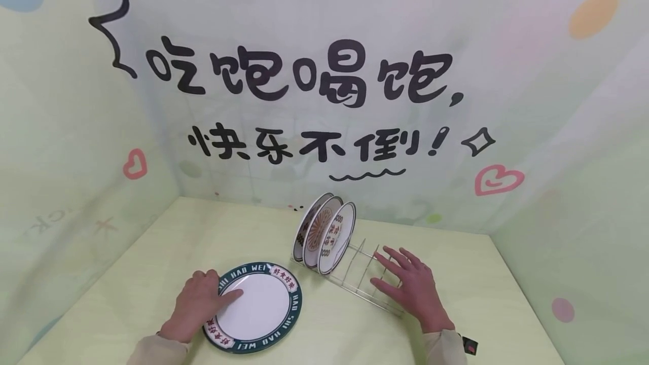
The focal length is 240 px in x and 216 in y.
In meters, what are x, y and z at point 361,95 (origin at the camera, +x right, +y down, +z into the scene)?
(0.058, -0.193, 0.496)

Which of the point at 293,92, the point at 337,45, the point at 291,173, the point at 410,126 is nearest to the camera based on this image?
the point at 337,45

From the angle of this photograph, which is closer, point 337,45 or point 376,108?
point 337,45

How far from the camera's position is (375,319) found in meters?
0.52

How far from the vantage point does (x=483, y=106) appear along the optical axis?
0.52 meters

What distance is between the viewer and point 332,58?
1.499 ft

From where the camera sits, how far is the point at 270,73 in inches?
18.74

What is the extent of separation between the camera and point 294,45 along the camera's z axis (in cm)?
44.3

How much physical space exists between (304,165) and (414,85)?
12.85 inches

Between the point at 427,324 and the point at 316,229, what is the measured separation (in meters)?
0.30

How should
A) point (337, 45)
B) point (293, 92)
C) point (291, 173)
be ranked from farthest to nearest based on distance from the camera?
point (291, 173) → point (293, 92) → point (337, 45)

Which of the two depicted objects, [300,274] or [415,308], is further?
[300,274]

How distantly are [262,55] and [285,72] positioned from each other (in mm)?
51

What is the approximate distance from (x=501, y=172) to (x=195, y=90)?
0.76 meters

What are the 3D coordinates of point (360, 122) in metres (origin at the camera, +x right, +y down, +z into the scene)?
(0.060, -0.144, 0.543)

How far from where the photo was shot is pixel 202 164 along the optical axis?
671mm

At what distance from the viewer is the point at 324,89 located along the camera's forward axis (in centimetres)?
49.5

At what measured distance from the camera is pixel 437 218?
29.44 inches

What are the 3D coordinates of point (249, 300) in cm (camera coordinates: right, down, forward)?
(-19.2, 30.5, 55.8)

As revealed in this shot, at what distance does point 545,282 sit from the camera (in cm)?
57.4

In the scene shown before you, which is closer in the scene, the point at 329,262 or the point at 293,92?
the point at 293,92

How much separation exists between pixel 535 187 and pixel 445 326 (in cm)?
44.2

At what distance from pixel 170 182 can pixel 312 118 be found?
491 mm
